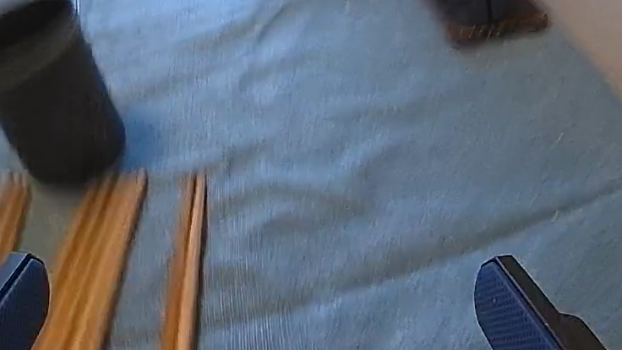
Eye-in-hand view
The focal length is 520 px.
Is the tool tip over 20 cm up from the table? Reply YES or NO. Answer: NO
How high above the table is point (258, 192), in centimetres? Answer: 0.0 cm
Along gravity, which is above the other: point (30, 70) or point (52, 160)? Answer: point (30, 70)
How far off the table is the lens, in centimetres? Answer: 20.8 cm
